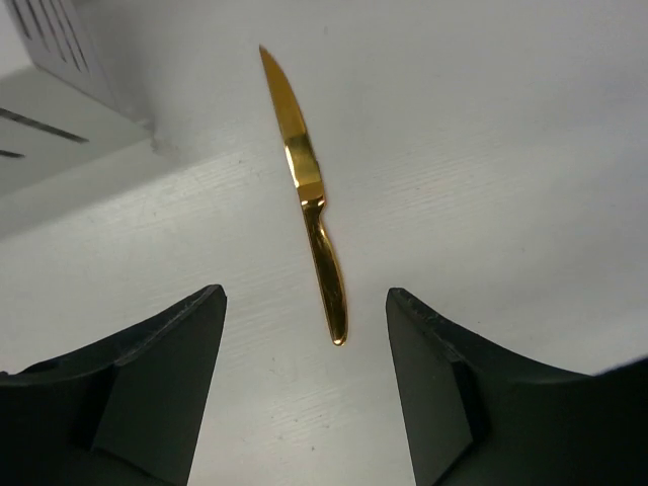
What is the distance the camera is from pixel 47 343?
27.9 cm

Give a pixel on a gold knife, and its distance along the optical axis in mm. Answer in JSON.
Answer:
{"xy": [309, 192], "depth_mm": 278}

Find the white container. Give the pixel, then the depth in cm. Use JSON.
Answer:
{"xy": [56, 71], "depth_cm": 16.3}

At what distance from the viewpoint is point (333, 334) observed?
0.940 feet

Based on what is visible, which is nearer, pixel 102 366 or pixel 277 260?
pixel 102 366

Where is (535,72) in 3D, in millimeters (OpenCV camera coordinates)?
(154, -127, 281)

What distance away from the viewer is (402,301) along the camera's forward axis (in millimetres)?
123

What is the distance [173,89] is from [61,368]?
0.802 feet

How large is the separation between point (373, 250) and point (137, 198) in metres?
0.17

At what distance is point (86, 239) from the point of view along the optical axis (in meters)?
0.28

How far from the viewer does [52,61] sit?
164mm

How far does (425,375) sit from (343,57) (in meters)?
0.24

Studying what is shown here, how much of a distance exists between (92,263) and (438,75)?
0.913 ft

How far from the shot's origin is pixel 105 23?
0.873ft

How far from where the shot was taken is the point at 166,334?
96 millimetres

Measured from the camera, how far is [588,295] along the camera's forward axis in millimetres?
294

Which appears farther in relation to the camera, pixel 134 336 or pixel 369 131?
pixel 369 131

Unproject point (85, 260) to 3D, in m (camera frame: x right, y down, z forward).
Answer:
(-0.165, 0.008, 0.276)

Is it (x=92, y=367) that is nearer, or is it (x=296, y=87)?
(x=92, y=367)
